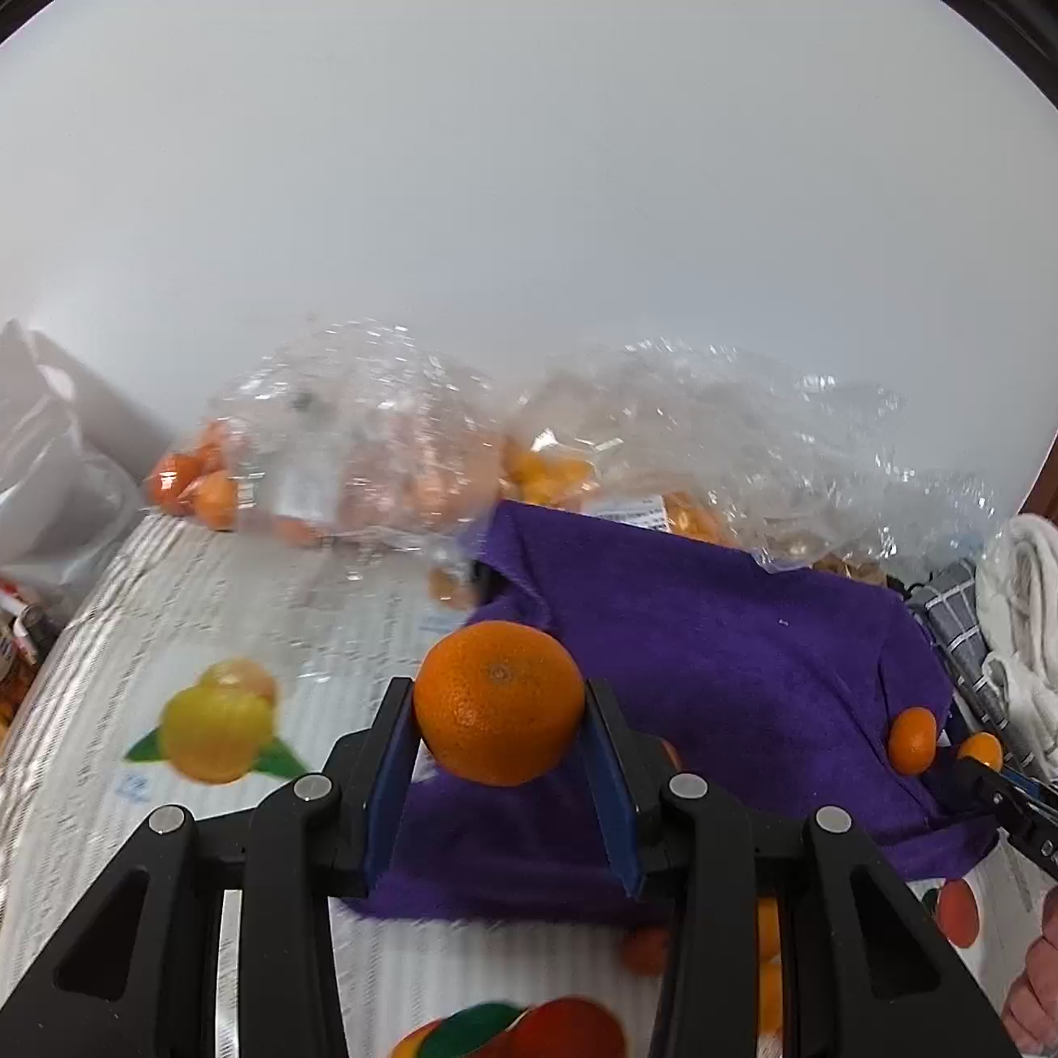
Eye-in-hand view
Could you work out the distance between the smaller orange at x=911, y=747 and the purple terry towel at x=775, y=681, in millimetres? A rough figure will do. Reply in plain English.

100 mm

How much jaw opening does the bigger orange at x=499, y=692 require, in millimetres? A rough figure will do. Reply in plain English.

About 37 mm.

